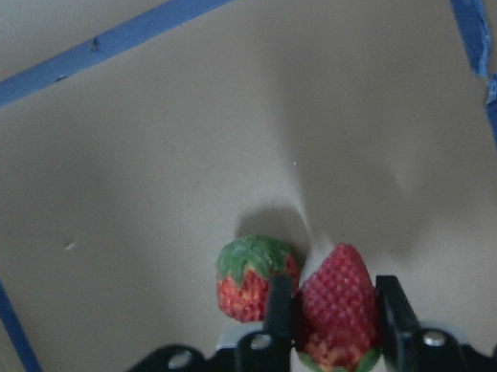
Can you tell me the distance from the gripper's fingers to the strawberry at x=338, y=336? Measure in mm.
36
